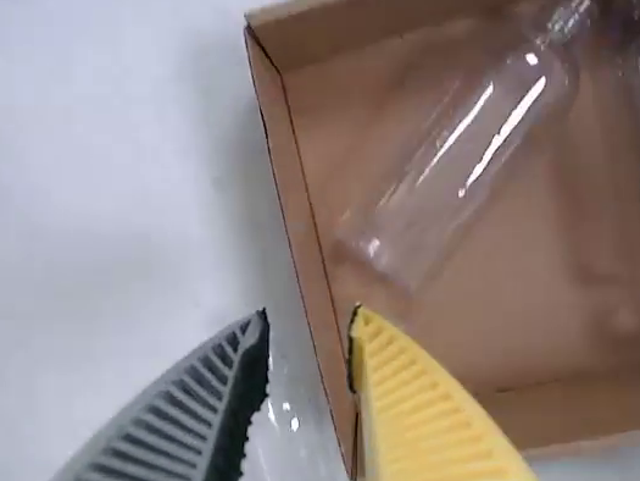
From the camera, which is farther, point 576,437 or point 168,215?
point 168,215

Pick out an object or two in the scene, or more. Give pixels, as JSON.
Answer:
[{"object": "clear bottle", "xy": [289, 460]}]

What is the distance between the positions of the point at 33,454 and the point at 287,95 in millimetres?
188

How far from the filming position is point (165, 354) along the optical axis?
23.0cm

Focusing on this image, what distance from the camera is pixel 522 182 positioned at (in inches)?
8.49

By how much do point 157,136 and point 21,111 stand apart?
2.35 inches

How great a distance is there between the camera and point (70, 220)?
230 millimetres

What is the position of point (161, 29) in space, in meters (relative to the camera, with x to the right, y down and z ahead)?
(-0.065, -0.086, 0.224)

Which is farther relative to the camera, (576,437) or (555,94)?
(555,94)

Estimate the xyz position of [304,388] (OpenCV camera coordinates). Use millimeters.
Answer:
(-7, 61, 227)

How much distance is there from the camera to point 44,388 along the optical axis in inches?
9.24

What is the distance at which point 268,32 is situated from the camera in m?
0.181

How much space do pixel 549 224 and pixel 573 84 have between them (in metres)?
0.053

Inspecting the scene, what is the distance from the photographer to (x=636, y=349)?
21.6 cm

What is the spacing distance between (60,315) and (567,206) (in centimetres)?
21.1

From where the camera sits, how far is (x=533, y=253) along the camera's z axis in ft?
0.711

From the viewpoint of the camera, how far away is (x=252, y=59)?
0.174m
